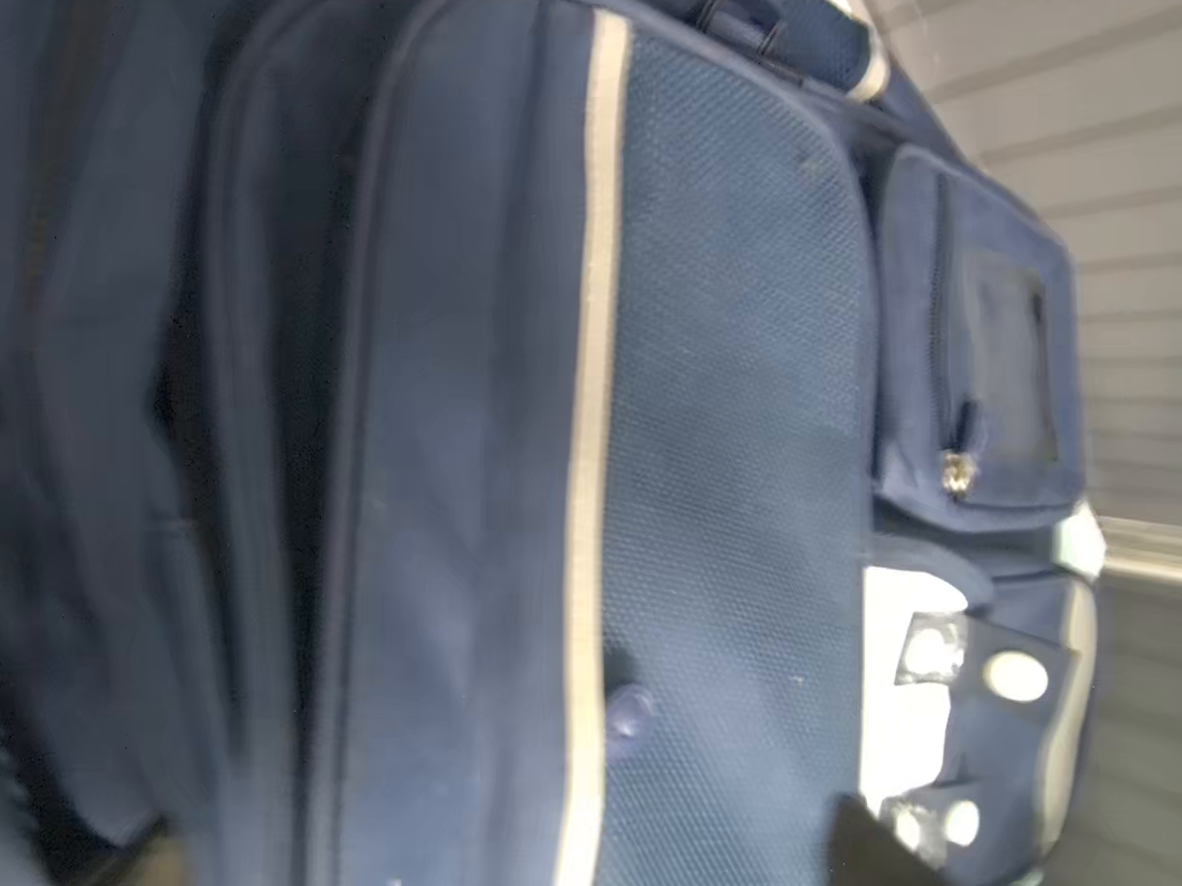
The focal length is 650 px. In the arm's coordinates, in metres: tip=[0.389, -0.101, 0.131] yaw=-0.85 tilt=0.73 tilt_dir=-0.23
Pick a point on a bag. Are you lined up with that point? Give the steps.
Bag: at (326, 391)
Where the gripper would land if lowered vertically: (408, 754)
Error right in the picture ≈ -0.008 m
Error up in the picture ≈ 0.060 m
Picture right, in the arm's axes = (cos(yaw), sin(yaw)) = (cos(-0.85), sin(-0.85)) = (0.660, -0.751)
Picture up, in the arm's axes = (-sin(yaw), cos(yaw)) = (0.751, 0.660)
Move = error right × picture right + error up × picture up = -0.008 × (0.660, -0.751) + 0.060 × (0.751, 0.660) = (0.040, 0.046) m
Goal = tip + move = (0.389, -0.101) + (0.040, 0.046) = (0.429, -0.055) m
Distance to move = √(0.040² + 0.046²) = 0.061 m
Lined up (within 0.02 m)? 0.061 ≥ 0.02, so no
